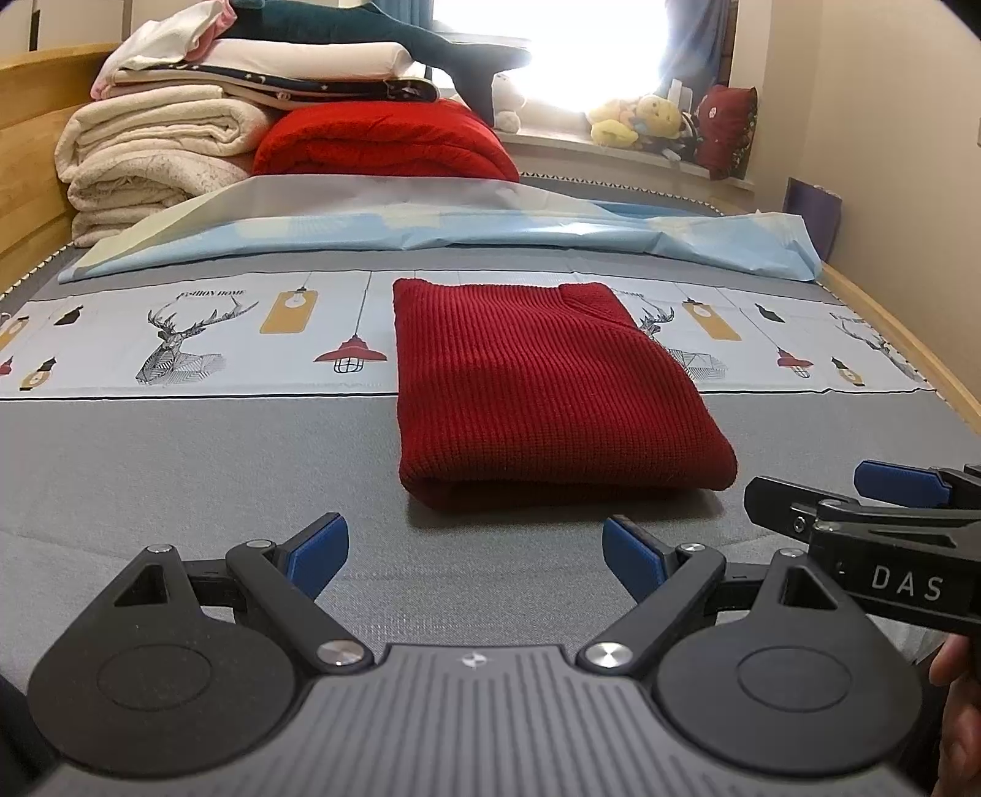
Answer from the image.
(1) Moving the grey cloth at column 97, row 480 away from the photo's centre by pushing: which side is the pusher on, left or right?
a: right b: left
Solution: a
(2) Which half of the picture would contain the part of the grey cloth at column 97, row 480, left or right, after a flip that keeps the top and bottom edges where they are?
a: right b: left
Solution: a
